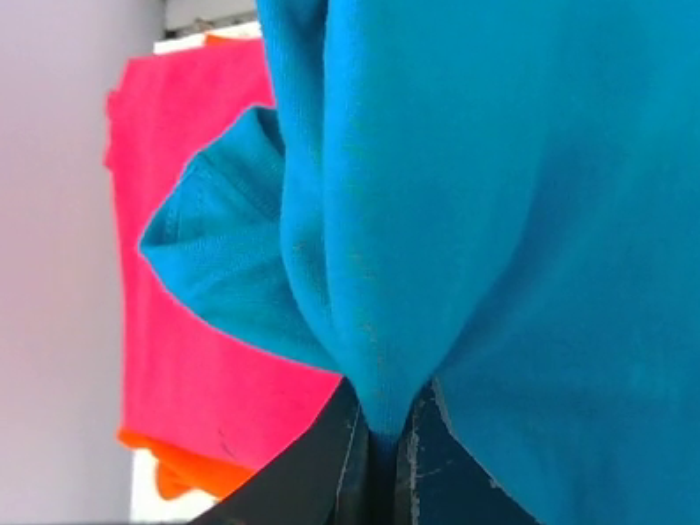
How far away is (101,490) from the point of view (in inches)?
18.94

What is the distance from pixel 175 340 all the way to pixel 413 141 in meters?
0.254

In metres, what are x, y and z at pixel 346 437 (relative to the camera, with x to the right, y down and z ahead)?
(0.000, 0.026, 0.103)

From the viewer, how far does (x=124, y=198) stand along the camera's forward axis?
382mm

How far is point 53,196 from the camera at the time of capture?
1.473 ft

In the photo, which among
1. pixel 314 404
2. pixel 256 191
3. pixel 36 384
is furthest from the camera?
pixel 36 384

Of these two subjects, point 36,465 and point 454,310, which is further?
point 36,465

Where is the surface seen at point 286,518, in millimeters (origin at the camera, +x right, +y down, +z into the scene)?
(-7, 27, 74)

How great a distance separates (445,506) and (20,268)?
0.416 m

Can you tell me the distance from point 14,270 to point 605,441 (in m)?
0.379

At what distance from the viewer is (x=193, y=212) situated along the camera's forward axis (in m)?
0.148

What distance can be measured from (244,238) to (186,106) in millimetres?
231

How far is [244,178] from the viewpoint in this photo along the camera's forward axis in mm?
149

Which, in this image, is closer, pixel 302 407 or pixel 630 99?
pixel 630 99

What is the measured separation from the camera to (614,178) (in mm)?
168

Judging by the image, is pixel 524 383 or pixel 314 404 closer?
pixel 524 383

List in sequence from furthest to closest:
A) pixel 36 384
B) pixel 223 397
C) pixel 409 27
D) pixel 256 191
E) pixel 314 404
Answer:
1. pixel 36 384
2. pixel 223 397
3. pixel 314 404
4. pixel 256 191
5. pixel 409 27

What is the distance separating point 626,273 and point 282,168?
91mm

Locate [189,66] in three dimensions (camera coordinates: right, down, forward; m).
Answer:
(-0.079, -0.098, 0.353)

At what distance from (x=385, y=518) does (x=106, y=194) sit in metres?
0.426

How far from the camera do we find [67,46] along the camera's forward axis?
0.450 metres

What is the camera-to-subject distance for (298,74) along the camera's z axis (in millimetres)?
126

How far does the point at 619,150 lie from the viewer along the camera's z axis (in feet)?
0.551
